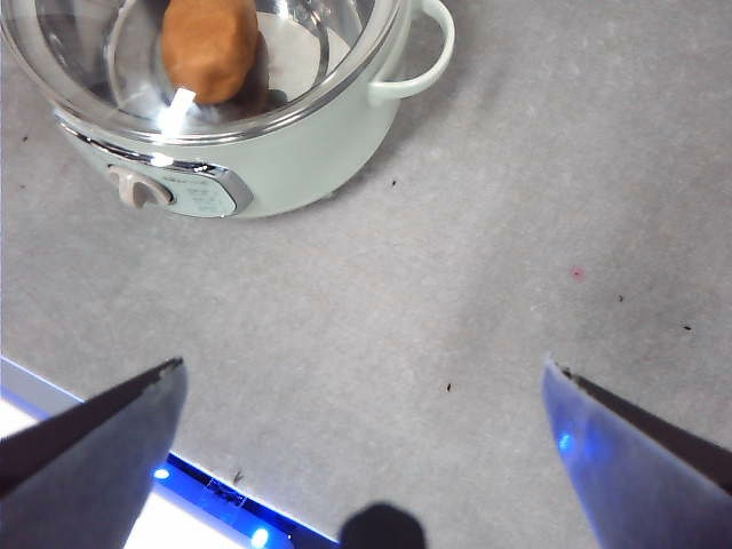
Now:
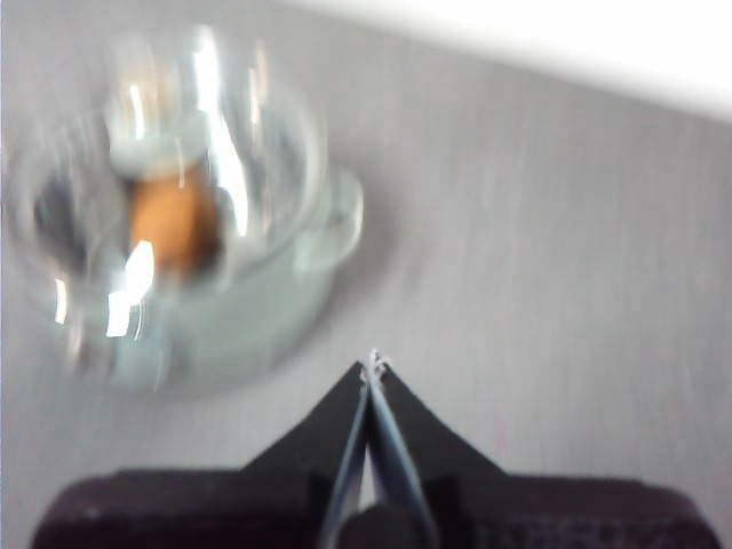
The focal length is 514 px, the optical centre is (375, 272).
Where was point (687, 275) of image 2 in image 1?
out of view
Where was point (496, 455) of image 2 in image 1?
[575, 310]
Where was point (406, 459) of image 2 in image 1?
on the gripper
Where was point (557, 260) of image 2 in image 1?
[662, 88]
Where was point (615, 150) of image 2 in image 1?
out of view
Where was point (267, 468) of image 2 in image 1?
on the gripper
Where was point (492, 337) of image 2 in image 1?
[579, 184]
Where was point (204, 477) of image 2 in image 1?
on the gripper
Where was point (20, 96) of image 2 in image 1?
out of view
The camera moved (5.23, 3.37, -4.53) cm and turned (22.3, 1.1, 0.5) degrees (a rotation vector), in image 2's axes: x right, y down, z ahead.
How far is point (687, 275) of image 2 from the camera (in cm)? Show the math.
Same point in image 1: out of view, so can't triangulate
Depth by eye ~ 51.4 cm
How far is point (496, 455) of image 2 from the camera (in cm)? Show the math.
Same point in image 1: (575, 310)
Lens distortion: small
With the camera's turn undone = (575, 310) rotated by (-22.3, -1.1, -0.5) degrees = (587, 525)
Parallax in x = 587 - 496 = 91 px
Pixels from centre = 587 - 375 = 212 px
Depth = (focal length * move right - pixels from centre * move ahead) / parallax = (514 * 5.23 - 212 * (-4.53)) / 91 = (2688.22 - (-960.36)) / 91 = 3648.58 / 91 = 40.1 cm
